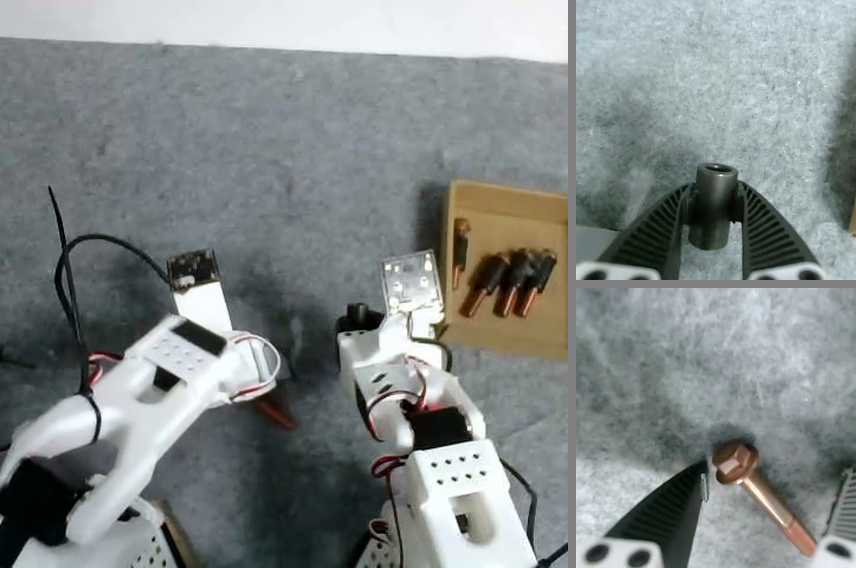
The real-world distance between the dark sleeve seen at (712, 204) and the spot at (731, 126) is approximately 3.3 inches.
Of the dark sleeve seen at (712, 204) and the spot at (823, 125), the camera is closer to the dark sleeve seen at (712, 204).
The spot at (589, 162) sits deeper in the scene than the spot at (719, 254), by 1.1 inches.
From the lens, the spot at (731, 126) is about 7.5 inches away.
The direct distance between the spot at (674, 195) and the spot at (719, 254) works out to 2.5 inches.
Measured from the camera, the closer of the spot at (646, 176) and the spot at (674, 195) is the spot at (674, 195).
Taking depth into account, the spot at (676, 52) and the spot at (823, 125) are 5.2 inches apart.
